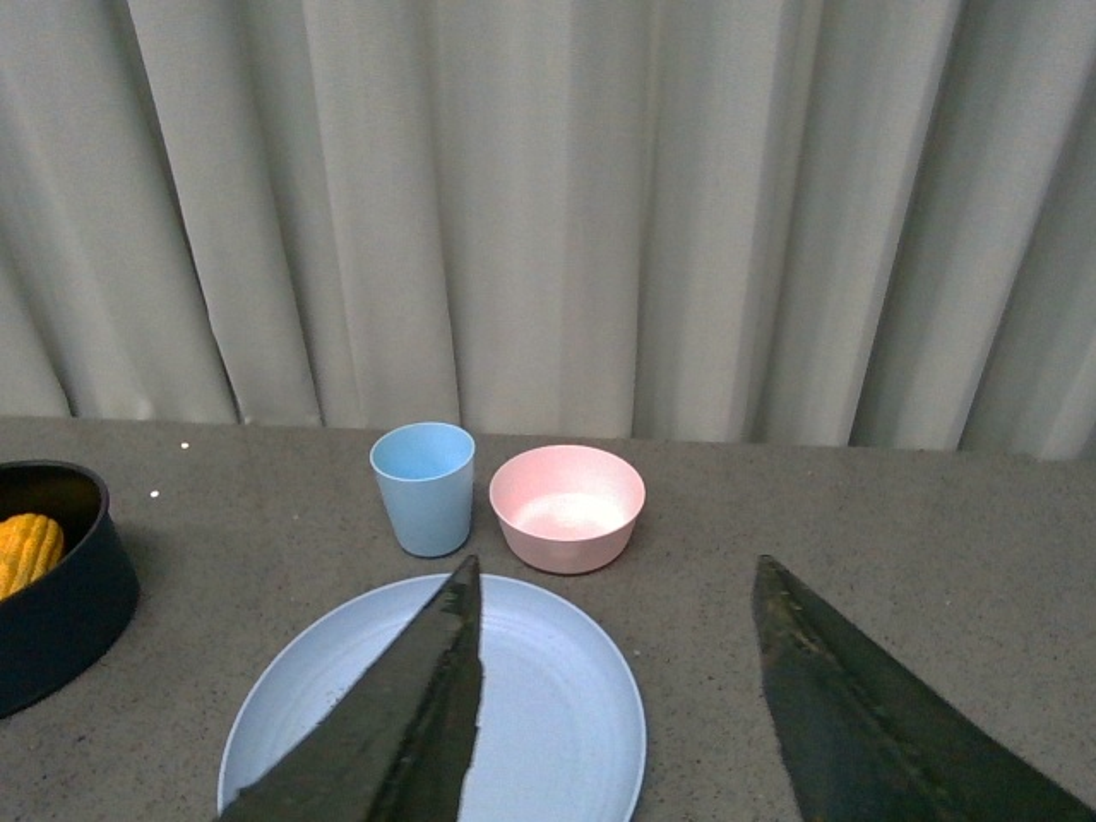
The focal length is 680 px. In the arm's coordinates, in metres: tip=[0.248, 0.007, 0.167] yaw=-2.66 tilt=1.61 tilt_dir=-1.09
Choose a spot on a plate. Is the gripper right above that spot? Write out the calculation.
Plate: at (560, 745)
Going straight down, the gripper lands: below the image
Gap right in the image ≈ -0.009 m
Gap up in the image ≈ 0.176 m
Image right, in the arm's axes = (cos(yaw), sin(yaw)) = (cos(-2.66), sin(-2.66)) = (-0.886, -0.463)
Image up, in the arm's axes = (-sin(yaw), cos(yaw)) = (0.463, -0.886)
Move = gap right · image right + gap up · image up = -0.009 · (-0.886, -0.463) + 0.176 · (0.463, -0.886) = (0.089, -0.152) m
Target = tip + move = (0.248, 0.007) + (0.089, -0.152) = (0.337, -0.145) m
Distance to move = √(0.089² + (-0.152)²) = 0.176 m
Lined up (within 0.02 m)? 0.176 ≥ 0.02, so no
